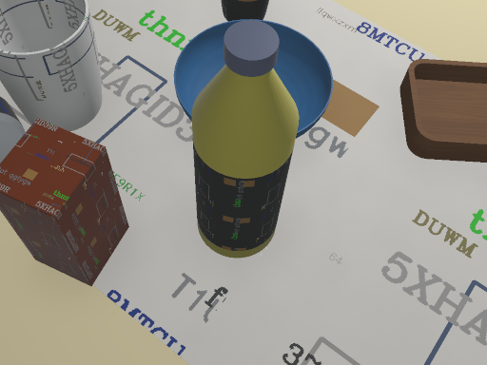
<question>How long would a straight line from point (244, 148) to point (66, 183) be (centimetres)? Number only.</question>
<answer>11.9</answer>
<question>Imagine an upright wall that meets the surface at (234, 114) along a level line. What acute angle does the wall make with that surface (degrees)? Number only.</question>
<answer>26</answer>
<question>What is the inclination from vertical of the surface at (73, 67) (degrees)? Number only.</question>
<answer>2</answer>
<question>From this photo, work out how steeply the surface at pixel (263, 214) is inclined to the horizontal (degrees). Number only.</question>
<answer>90</answer>
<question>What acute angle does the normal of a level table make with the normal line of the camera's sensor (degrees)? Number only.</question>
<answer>31</answer>
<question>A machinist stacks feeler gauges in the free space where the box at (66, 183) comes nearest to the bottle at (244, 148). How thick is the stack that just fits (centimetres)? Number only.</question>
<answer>5.9</answer>
